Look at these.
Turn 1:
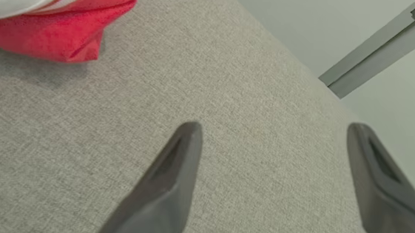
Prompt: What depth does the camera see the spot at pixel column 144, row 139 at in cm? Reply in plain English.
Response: From where the picture was taken, the spot at pixel column 144, row 139 is about 22.1 cm away.

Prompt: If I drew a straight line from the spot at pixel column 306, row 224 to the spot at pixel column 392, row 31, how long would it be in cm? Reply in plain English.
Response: Between the spot at pixel column 306, row 224 and the spot at pixel column 392, row 31, the distance is 53.5 cm.

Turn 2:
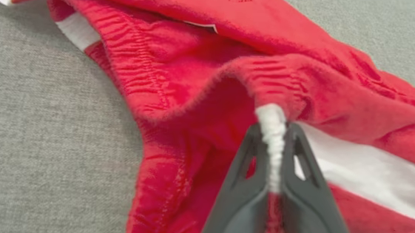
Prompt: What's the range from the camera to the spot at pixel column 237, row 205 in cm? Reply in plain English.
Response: Relative to the camera, the spot at pixel column 237, row 205 sits at a depth of 7.4 cm.

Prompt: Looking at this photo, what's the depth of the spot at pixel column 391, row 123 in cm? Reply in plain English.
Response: Relative to the camera, the spot at pixel column 391, row 123 sits at a depth of 14.3 cm.

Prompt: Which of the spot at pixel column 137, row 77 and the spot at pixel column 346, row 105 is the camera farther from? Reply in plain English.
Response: Of the pair the spot at pixel column 137, row 77 and the spot at pixel column 346, row 105, the one farther out is the spot at pixel column 137, row 77.

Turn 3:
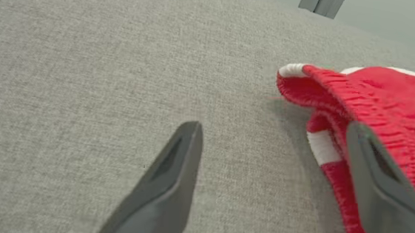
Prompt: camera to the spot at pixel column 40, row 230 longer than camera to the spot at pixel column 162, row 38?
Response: Nope

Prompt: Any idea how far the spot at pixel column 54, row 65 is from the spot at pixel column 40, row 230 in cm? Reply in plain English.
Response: The distance of the spot at pixel column 54, row 65 from the spot at pixel column 40, row 230 is about 8.8 cm.

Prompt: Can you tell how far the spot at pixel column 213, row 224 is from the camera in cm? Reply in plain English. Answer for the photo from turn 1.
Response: The distance from the camera to the spot at pixel column 213, row 224 comes out to 21.6 cm.

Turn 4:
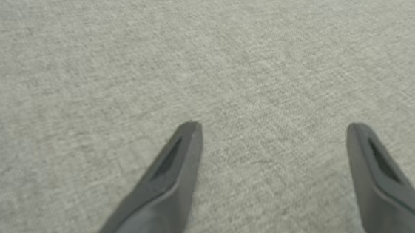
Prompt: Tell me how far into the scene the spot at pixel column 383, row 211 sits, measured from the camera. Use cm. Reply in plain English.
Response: The spot at pixel column 383, row 211 lies at roughly 7.6 cm from the camera.

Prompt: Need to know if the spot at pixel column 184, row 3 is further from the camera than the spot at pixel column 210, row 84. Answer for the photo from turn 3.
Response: Yep

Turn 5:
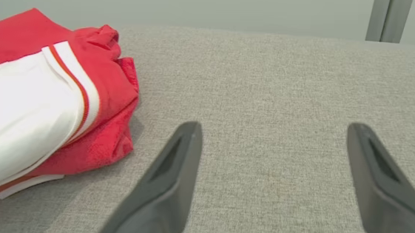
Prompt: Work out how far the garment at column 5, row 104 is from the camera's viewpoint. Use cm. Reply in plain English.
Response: Looking through the camera, the garment at column 5, row 104 is about 22.7 cm away.

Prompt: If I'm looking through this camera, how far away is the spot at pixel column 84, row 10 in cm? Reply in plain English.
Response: The camera is separated from the spot at pixel column 84, row 10 by 77.1 cm.

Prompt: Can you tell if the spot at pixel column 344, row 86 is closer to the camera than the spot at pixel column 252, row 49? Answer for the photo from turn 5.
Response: Yep

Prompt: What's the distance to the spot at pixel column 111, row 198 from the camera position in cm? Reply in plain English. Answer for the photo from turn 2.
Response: The range from the camera to the spot at pixel column 111, row 198 is 15.0 cm.

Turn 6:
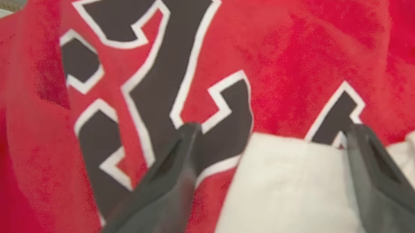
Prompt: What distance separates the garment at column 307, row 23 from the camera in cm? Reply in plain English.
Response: The camera is separated from the garment at column 307, row 23 by 14.2 cm.

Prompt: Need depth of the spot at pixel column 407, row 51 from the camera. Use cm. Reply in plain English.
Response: The distance between the lens and the spot at pixel column 407, row 51 is 14.1 cm.

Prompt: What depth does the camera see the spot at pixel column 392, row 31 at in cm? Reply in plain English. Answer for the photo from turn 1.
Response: Measured from the camera, the spot at pixel column 392, row 31 is 64.6 cm away.

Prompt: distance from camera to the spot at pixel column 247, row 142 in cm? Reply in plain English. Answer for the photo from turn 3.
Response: Seen from the camera, the spot at pixel column 247, row 142 lies at a depth of 18.6 cm.

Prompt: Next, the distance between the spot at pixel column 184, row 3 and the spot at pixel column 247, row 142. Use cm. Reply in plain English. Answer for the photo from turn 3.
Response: A string stretched from the spot at pixel column 184, row 3 to the spot at pixel column 247, row 142 would measure 13.6 cm.

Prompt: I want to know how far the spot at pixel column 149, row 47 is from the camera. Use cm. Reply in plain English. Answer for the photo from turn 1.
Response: Seen from the camera, the spot at pixel column 149, row 47 lies at a depth of 26.6 cm.

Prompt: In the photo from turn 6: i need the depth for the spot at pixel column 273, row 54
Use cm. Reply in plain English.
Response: The distance between the lens and the spot at pixel column 273, row 54 is 13.7 cm.

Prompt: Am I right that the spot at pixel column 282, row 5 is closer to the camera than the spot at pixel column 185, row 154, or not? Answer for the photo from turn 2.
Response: Nope

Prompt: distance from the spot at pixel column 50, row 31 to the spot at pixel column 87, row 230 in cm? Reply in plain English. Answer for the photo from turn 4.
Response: Straight-line distance, the spot at pixel column 50, row 31 to the spot at pixel column 87, row 230: 8.9 cm.

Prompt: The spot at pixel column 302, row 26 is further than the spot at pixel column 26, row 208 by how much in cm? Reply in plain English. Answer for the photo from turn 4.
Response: Relative to the camera, the spot at pixel column 302, row 26 is deeper than the spot at pixel column 26, row 208 by 8.7 cm.

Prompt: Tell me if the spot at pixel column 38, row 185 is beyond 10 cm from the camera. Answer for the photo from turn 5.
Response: Yep

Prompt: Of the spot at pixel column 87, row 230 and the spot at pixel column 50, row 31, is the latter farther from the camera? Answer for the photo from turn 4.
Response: Yep

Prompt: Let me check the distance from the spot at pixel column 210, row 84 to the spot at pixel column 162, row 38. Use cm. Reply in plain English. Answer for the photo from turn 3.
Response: A straight line from the spot at pixel column 210, row 84 to the spot at pixel column 162, row 38 would be 4.5 cm long.

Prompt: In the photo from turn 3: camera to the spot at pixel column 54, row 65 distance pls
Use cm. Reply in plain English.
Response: In camera coordinates, the spot at pixel column 54, row 65 has a depth of 19.2 cm.

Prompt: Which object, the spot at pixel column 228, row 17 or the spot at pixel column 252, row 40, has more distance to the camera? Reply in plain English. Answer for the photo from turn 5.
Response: Between the spot at pixel column 228, row 17 and the spot at pixel column 252, row 40, the object deeper in the scene is the spot at pixel column 228, row 17.

